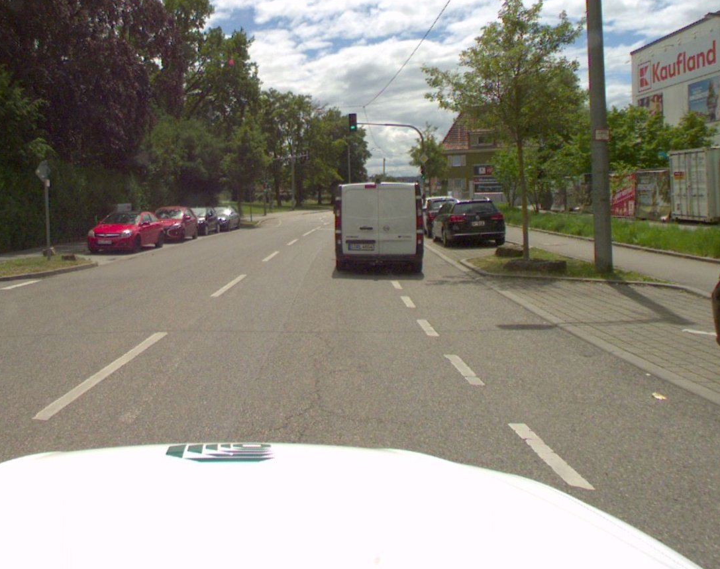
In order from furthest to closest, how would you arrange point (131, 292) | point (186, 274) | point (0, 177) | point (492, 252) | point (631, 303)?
point (0, 177) → point (492, 252) → point (186, 274) → point (131, 292) → point (631, 303)

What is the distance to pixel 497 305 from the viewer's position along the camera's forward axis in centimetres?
1012

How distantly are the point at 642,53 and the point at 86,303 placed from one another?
167 feet

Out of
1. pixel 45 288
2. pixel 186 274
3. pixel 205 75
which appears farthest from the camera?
pixel 205 75

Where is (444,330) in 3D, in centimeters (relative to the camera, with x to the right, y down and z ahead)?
(91, 51, 822)

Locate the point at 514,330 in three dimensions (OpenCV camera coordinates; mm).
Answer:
(1695, 494, 8335)

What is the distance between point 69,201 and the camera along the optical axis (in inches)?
947

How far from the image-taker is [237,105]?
2185 inches

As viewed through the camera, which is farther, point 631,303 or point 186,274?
point 186,274

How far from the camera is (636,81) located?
171 feet

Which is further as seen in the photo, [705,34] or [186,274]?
[705,34]

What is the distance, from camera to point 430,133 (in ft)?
131

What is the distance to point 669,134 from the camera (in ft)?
110

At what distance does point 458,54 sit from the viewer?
48.2ft

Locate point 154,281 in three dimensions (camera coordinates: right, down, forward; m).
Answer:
(-4.10, -0.02, 12.33)

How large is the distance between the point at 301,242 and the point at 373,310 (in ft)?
47.4

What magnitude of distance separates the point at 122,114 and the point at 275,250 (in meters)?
14.4

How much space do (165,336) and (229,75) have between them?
45210mm

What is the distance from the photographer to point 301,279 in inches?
501

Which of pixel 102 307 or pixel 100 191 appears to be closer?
pixel 102 307

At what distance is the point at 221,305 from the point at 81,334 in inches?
99.2

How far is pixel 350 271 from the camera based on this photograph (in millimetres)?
14326

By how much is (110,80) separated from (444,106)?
15294mm
